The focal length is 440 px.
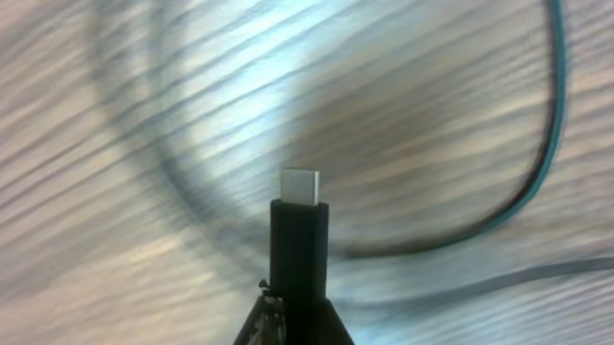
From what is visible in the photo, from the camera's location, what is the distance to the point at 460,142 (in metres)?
0.19

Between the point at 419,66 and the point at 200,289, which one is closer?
the point at 419,66

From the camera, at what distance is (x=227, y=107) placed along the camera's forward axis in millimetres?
190

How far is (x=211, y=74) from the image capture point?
18.7 centimetres

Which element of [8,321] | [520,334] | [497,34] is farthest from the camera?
[8,321]

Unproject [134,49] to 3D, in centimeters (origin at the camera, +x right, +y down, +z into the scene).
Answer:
(-7.5, -5.4, 18.7)

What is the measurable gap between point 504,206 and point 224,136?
0.13 metres

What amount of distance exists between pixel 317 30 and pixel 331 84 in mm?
23

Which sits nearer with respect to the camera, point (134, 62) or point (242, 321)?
point (134, 62)

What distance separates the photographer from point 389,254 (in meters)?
0.20

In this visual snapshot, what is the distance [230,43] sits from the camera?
18.4 cm

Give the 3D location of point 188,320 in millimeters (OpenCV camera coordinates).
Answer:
(-59, 73, 218)

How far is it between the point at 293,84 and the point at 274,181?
4.4cm

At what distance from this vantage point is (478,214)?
7.59 inches

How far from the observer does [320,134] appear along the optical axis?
0.19m

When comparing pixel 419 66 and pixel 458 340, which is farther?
pixel 458 340

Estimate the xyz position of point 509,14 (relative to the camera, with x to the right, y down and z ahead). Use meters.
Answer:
(0.081, -0.063, 0.172)

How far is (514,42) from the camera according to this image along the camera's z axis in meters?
0.17

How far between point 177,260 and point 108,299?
44mm

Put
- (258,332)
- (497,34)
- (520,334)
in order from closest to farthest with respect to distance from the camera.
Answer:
(258,332) < (497,34) < (520,334)

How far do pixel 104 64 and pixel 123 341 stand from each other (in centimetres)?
13.9

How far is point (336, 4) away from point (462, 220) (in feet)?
0.35

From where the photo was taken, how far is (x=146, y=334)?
0.22m
